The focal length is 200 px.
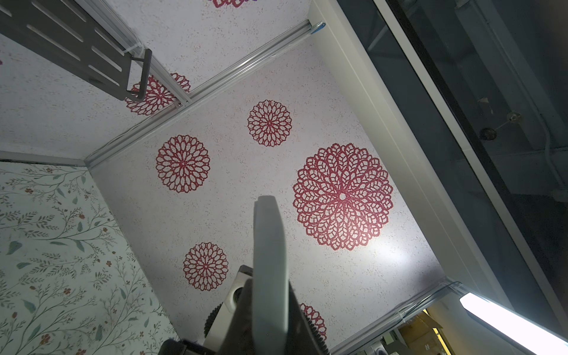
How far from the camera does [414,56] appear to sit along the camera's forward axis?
1.56m

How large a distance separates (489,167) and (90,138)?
8.039 ft

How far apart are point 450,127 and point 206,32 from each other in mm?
1940

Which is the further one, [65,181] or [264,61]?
[264,61]

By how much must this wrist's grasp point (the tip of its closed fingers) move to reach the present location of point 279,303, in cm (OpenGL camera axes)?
(0.5, 1.4, 3.2)

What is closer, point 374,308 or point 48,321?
point 48,321

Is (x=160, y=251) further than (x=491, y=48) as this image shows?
No

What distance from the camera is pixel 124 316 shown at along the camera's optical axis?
54.5 centimetres

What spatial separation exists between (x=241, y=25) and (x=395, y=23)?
163.4cm

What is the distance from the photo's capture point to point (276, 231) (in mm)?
73

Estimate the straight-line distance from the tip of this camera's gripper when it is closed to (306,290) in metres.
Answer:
0.77

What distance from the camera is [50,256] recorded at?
0.46m

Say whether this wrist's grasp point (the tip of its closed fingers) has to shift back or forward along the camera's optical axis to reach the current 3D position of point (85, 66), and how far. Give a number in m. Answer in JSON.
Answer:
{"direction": "forward", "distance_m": 0.242}

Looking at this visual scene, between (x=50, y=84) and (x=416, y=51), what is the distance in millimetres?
2105

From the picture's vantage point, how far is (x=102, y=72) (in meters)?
0.38

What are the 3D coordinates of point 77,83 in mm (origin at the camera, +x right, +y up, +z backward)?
(-449, 205, -470)

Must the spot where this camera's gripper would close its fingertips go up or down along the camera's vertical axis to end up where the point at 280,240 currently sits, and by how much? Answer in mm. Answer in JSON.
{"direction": "up", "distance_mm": 29}

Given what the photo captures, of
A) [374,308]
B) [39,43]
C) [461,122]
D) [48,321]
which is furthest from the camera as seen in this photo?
[461,122]

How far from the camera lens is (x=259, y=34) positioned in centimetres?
67.3

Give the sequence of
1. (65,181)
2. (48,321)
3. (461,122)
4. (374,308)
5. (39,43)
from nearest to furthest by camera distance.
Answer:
(39,43) → (48,321) → (65,181) → (374,308) → (461,122)

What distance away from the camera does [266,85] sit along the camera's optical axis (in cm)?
77.4

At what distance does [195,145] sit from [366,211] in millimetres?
700

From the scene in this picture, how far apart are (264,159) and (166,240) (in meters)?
0.48

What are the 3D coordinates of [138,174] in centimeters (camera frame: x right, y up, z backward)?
(-49.3, 0.4, -76.5)

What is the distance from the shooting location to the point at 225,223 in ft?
2.50

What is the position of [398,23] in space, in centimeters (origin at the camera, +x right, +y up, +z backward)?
(103.3, 111.8, -155.4)

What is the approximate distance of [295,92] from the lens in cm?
77.3
